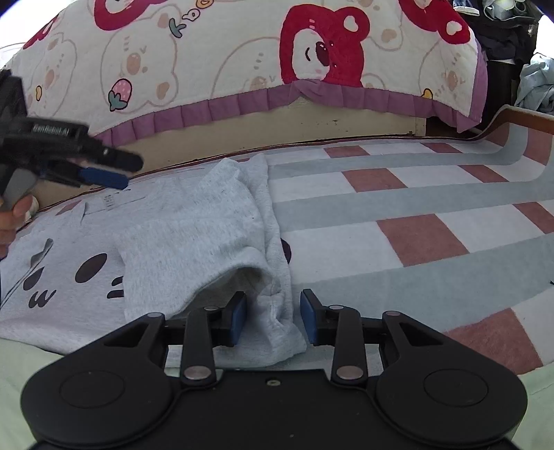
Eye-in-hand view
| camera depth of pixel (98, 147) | 17.1 centimeters |
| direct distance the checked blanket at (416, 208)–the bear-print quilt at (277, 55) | 37.5 centimeters |
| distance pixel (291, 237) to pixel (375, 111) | 41.4 centimeters |
